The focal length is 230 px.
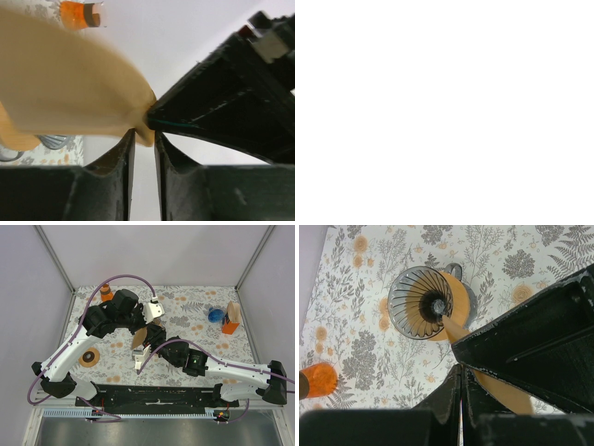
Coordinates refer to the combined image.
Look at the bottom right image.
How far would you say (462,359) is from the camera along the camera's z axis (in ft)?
0.435

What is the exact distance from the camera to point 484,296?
47.2 centimetres

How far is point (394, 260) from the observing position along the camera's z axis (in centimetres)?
54.6

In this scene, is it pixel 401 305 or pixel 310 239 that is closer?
pixel 401 305

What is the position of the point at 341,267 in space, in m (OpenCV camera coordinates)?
(-0.267, -0.174, 0.604)

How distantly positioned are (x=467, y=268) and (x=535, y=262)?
0.453 ft

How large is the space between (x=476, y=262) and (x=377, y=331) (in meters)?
0.290

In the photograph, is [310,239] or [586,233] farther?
[310,239]

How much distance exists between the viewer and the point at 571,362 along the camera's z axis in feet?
0.322

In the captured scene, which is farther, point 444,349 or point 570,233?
point 444,349

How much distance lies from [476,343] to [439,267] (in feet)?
1.349

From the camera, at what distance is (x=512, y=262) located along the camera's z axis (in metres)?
0.447

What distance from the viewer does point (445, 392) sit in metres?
0.095

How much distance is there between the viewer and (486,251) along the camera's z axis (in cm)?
46.6

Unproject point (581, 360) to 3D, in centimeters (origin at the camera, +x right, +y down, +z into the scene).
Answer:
(6.0, 1.1, 9.6)

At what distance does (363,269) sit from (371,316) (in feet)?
0.387

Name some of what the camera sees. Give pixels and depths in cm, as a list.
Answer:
- filter [499,388]: 14.3 cm
- dripper [417,304]: 40.4 cm

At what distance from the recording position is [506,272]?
0.453 m
